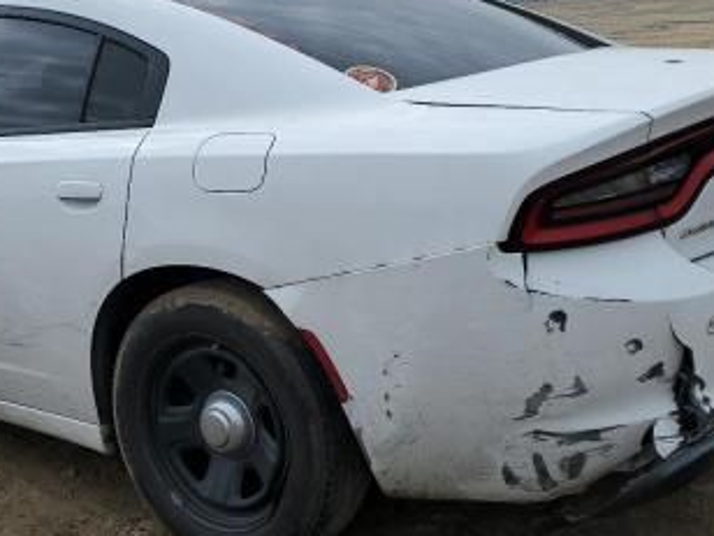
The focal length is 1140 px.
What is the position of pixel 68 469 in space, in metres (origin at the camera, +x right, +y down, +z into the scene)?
(-0.96, 0.67, 3.69)

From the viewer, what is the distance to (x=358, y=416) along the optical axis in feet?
8.58

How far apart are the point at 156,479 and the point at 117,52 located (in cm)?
118

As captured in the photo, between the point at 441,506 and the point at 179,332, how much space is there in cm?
100

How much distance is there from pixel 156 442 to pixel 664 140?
1.49 metres

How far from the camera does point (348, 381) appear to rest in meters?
2.60

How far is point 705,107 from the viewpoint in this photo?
2645mm

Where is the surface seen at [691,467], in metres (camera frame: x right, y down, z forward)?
(0.70, 0.42, 2.50)

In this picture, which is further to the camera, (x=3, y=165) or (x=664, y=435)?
(x=3, y=165)

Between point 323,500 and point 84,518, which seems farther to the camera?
point 84,518

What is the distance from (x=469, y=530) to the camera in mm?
3201

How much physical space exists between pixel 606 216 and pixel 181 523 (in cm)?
139

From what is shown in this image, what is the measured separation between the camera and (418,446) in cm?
258

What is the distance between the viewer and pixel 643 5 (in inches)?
1810

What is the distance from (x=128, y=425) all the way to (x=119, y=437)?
66 mm

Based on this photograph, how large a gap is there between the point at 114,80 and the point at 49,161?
287 millimetres

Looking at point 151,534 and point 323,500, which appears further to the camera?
point 151,534

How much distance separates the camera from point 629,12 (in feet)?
130

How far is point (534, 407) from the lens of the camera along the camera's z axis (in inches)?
96.6

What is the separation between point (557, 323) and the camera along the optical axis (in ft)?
7.83

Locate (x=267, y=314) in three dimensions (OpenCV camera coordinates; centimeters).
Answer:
(-21, 11, 272)
